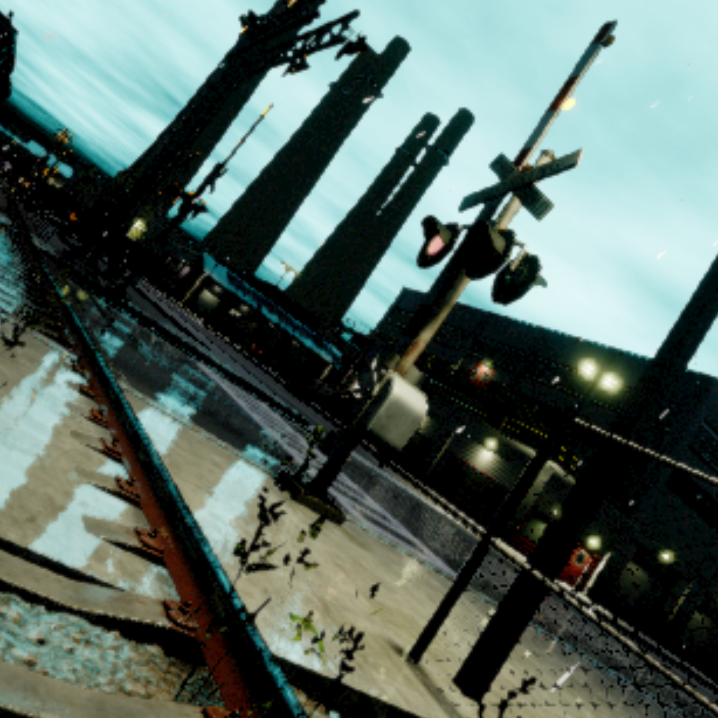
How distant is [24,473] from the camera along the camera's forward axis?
13.0ft

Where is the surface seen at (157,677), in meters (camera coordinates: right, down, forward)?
(-0.71, 1.16, 2.94)

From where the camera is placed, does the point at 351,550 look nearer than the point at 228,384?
Yes

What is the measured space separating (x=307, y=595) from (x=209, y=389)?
13063mm

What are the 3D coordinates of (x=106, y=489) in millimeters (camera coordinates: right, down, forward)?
(-1379, 724, 4473)

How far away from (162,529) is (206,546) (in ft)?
1.61

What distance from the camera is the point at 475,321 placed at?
65386mm

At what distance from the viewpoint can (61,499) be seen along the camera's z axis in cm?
393

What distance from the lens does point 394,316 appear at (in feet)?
255

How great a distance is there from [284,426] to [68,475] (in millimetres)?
17265

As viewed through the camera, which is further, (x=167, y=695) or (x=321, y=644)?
(x=321, y=644)

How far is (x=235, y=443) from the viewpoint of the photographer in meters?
12.0

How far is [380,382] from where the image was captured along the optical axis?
8504 mm

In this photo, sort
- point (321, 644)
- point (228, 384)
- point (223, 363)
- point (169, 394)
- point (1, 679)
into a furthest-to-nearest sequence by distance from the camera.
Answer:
point (223, 363) > point (228, 384) > point (169, 394) > point (321, 644) > point (1, 679)

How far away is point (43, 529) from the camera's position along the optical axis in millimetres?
3432

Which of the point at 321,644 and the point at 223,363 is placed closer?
the point at 321,644

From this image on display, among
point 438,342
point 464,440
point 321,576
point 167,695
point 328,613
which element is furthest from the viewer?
point 438,342

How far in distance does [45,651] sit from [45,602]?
0.97 feet

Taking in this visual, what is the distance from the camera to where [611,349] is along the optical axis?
1982 inches

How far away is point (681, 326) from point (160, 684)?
14.0 feet

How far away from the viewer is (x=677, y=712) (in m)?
13.3

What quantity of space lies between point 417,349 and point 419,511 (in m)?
16.7

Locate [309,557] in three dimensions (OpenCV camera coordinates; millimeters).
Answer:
(-346, 1583, 6198)
